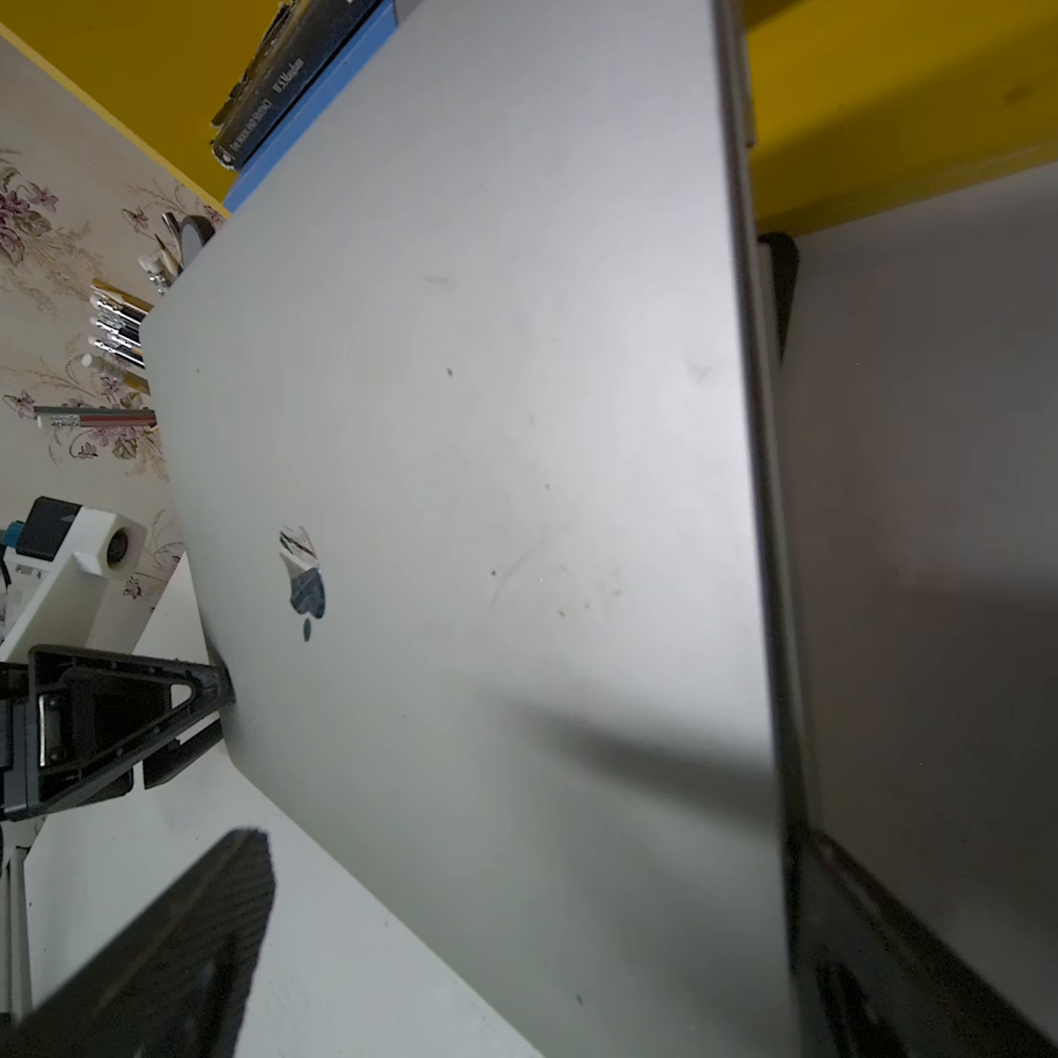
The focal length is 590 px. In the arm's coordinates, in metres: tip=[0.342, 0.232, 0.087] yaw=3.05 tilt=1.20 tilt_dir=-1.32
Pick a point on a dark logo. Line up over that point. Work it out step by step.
Dark logo: pixel (305, 582)
Where the gripper would land: (599, 879)
Offset right in the image ≈ -0.088 m
Offset up in the image ≈ 0.080 m
Image right, in the arm's axes = (cos(yaw), sin(yaw)) = (cos(3.05), sin(3.05)) = (-0.996, 0.091)
Image up, in the arm's axes = (-sin(yaw), cos(yaw)) = (-0.091, -0.996)
Move = offset right × image right + offset up × image up = -0.088 × (-0.996, 0.091) + 0.080 × (-0.091, -0.996) = (0.080, -0.088) m
Target = tip + move = (0.342, 0.232) + (0.080, -0.088) = (0.422, 0.144) m
Length of the move = √(0.080² + (-0.088)²) = 0.119 m
Lined up already (within 0.02 m)? 0.119 ≥ 0.02, so no
